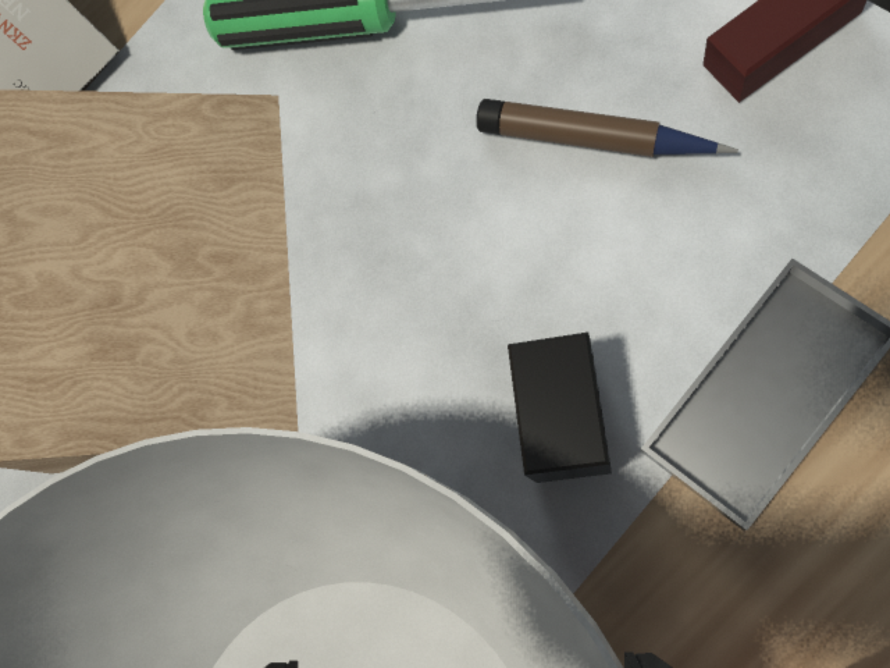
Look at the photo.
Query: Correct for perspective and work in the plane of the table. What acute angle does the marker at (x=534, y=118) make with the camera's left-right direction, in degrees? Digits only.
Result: 15
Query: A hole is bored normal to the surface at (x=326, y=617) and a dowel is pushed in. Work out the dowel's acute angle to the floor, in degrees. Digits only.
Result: 90
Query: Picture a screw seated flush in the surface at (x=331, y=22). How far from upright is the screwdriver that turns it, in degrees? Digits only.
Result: 52
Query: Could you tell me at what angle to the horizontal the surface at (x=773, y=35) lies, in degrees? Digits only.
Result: 0
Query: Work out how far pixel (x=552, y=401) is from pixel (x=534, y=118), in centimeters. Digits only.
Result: 11.4
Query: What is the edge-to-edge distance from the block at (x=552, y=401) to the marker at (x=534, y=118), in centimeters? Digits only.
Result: 7.6
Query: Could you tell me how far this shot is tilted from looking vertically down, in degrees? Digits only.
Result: 18
